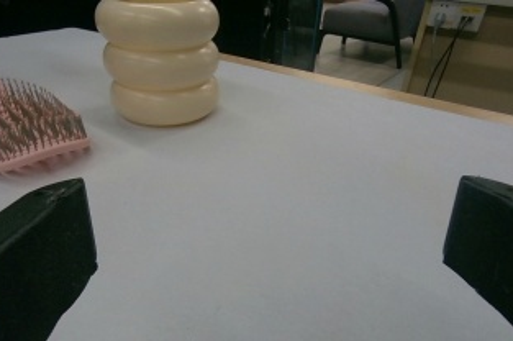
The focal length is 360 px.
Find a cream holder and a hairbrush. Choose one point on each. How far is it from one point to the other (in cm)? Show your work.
Cream holder: at (158, 31), depth ≈ 27.3 cm
Hairbrush: at (28, 130), depth ≈ 26.4 cm
Gap across the image ≈ 12.2 cm
Depth gap = 27.3 - 26.4 = 0.9 cm
Distance = √(gap across the image² + depth gap²) = √(12.2² + 0.9²) = 12.2 cm
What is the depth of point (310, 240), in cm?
20.3
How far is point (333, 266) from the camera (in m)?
0.19
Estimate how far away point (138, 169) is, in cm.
26.3
